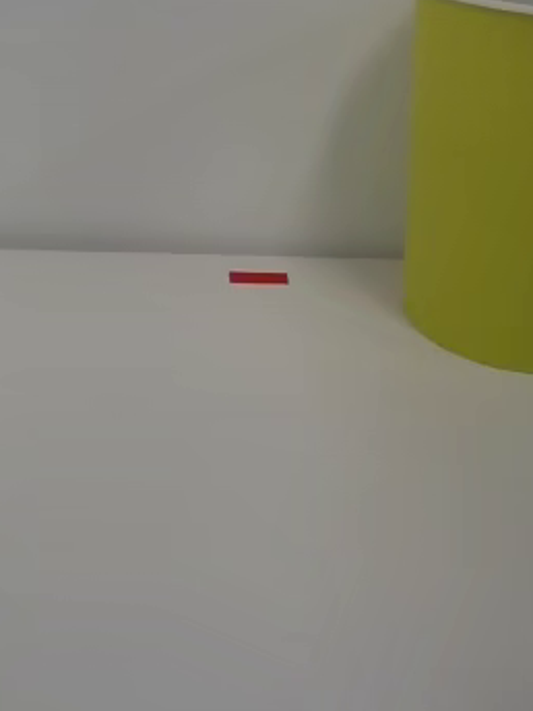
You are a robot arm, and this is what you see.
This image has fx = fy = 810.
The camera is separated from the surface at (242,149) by 633 mm.
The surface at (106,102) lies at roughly 610 mm from the camera.
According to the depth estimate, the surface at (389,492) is 437 mm from the camera.
